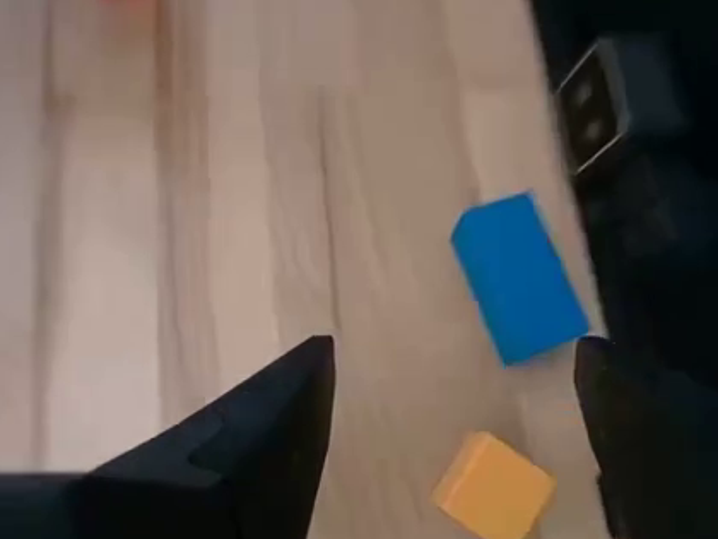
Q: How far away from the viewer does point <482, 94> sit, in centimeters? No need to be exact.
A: Somewhere near 26 cm.
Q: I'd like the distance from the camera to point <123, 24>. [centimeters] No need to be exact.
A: I'd say 27 cm.
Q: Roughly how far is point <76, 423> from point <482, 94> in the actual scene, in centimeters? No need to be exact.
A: About 22 cm, straight-line.
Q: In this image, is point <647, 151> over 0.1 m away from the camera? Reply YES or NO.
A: YES
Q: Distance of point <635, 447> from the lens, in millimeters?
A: Its depth is about 79 mm.
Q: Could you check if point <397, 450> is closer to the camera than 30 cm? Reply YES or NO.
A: YES
